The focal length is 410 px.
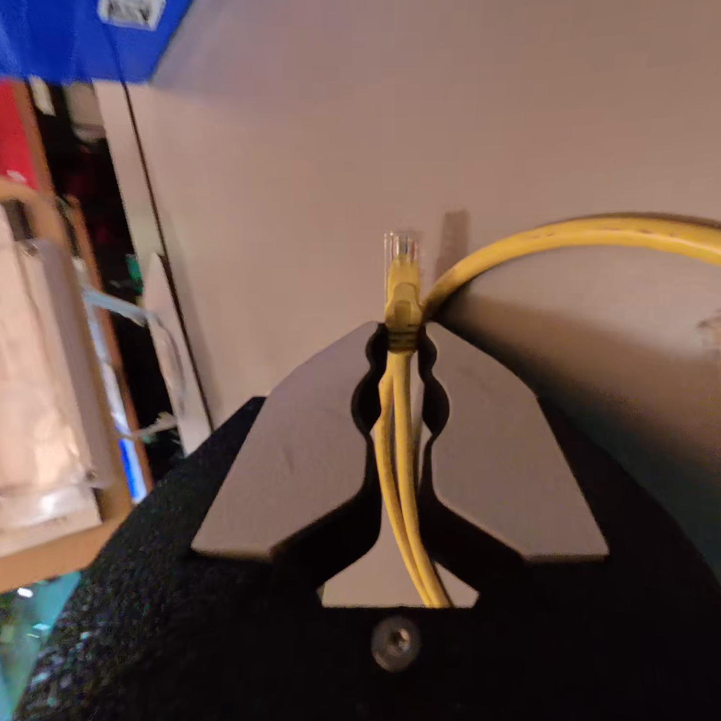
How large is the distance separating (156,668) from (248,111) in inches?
9.72

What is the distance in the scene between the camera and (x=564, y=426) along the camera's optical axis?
0.08m

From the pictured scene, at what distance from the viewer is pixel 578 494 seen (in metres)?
0.07

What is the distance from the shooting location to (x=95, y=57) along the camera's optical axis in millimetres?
313

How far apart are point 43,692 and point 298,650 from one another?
0.100 feet

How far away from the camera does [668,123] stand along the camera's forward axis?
76 mm

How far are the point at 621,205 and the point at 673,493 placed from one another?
6.8cm

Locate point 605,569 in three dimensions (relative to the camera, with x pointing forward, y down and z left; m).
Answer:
(0.057, 0.031, -0.037)

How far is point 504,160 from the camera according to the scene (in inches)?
4.24

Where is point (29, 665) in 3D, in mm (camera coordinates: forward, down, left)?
(5065, 3474, 3711)

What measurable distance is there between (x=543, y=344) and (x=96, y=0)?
12.13 inches

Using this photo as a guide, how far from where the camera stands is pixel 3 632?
5125mm

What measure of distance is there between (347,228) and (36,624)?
272.79 inches

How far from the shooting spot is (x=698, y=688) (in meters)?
0.04

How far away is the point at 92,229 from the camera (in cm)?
173.2

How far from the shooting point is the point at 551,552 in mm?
60

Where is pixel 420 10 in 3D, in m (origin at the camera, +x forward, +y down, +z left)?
(0.120, -0.104, -0.019)
